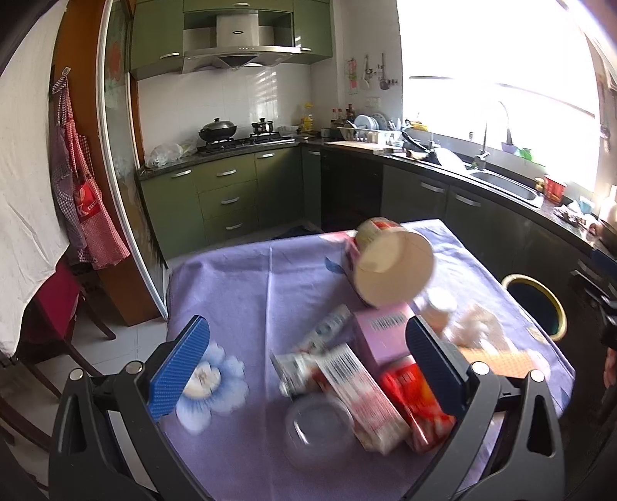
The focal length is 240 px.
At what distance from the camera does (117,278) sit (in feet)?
3.270

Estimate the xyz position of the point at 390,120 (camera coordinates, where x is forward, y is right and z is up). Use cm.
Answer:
(153.8, 64.7, 101.0)

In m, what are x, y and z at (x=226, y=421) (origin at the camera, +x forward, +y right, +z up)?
(0.214, -0.093, -0.197)

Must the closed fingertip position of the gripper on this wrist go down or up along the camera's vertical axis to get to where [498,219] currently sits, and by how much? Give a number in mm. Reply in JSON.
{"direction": "up", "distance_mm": 163}

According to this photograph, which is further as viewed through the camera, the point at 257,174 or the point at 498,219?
the point at 257,174

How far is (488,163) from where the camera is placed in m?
1.028

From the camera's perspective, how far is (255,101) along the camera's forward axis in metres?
1.874

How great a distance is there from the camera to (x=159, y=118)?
4.958ft

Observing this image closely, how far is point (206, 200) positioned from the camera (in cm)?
162.4

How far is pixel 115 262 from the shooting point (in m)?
0.898

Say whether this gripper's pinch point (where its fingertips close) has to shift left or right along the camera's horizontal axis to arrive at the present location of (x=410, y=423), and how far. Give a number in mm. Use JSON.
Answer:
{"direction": "right", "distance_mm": 98}

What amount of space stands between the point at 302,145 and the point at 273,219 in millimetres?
657

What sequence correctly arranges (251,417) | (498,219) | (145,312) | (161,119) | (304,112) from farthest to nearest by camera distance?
(304,112)
(161,119)
(145,312)
(498,219)
(251,417)

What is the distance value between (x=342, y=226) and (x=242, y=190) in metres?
0.805

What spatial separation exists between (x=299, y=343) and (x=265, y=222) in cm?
172.1

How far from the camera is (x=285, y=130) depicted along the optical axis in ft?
6.678

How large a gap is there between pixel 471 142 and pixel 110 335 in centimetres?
253.9

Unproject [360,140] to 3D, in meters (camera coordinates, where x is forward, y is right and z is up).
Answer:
(1.530, 0.384, 0.795)

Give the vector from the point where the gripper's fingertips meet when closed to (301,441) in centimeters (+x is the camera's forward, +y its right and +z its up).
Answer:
(0.9, -0.3, -10.9)

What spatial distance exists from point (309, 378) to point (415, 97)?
6.241 feet

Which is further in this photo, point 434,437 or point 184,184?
point 184,184

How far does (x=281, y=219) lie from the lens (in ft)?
6.649

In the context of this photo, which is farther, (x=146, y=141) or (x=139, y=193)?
(x=146, y=141)

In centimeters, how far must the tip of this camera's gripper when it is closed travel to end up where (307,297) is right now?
27.0

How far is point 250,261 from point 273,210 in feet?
5.058

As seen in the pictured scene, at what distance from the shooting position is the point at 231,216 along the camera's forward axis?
1.783 meters

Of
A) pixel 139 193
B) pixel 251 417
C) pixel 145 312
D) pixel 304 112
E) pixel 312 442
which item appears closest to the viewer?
pixel 312 442
